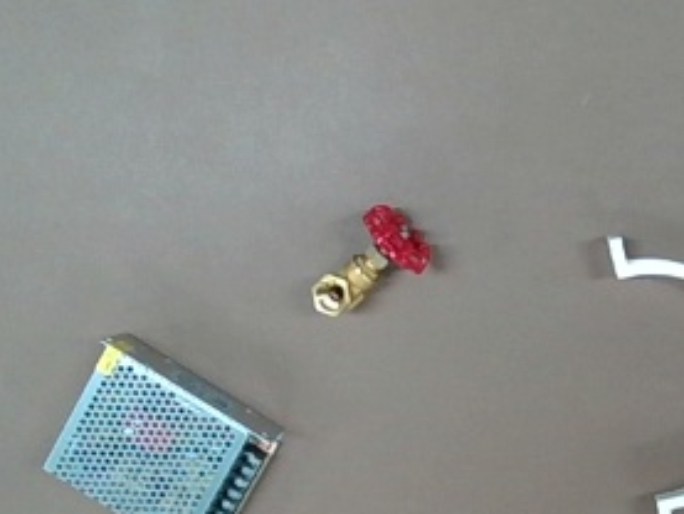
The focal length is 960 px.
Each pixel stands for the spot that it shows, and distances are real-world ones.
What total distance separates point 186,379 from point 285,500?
108 millimetres

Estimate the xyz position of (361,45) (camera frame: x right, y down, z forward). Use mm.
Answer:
(14, -134, 631)

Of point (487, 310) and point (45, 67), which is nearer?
point (487, 310)

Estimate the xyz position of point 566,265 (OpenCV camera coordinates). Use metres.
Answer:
(0.147, 0.006, 0.614)

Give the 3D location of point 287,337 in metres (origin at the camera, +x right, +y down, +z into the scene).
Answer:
(-0.035, 0.055, 0.654)

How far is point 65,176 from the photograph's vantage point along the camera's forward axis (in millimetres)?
677

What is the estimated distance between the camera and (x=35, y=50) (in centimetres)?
67.4

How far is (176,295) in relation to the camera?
26.27 inches

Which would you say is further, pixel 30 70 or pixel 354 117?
pixel 30 70

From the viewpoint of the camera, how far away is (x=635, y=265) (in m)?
0.584

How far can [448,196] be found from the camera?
2.056 ft

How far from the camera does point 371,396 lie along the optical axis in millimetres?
646

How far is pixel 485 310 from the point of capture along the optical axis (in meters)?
0.627

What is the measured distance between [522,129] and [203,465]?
0.993 ft

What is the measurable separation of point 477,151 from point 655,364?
181 millimetres

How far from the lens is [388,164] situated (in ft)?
2.077

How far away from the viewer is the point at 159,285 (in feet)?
2.196

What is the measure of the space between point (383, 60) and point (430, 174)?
78mm

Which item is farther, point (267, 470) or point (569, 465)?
point (267, 470)

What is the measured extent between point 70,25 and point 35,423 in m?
0.272

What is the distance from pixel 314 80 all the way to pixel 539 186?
0.161m
